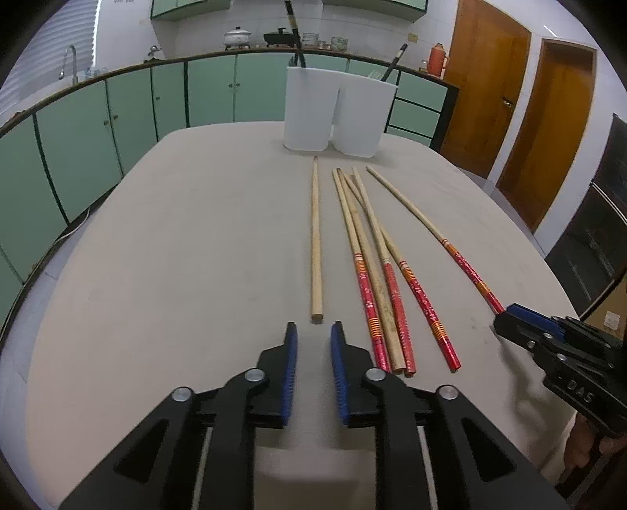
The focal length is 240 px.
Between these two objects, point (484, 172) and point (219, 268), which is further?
point (484, 172)

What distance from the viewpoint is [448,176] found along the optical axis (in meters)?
0.346

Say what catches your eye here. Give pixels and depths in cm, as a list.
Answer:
- beige table (176, 255): 15.9 cm
- plain wooden stick (316, 243): 17.8 cm

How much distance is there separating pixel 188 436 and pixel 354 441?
3.09 inches

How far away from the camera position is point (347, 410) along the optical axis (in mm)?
66

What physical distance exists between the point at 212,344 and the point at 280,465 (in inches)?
2.89

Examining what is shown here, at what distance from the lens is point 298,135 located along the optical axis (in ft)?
0.972

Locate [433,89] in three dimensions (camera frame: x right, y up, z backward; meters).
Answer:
(0.852, 1.259, -1.193)

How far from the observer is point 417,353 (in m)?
0.129

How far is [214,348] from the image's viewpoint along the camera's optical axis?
0.118 m

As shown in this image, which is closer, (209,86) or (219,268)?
(219,268)

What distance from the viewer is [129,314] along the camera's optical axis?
0.395ft

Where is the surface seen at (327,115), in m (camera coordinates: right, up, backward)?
(0.019, 0.203, -0.276)

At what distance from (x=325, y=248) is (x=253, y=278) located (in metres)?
0.059

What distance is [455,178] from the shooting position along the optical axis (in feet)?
1.132

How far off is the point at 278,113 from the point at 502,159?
90.61 inches

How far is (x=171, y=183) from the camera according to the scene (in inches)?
8.98
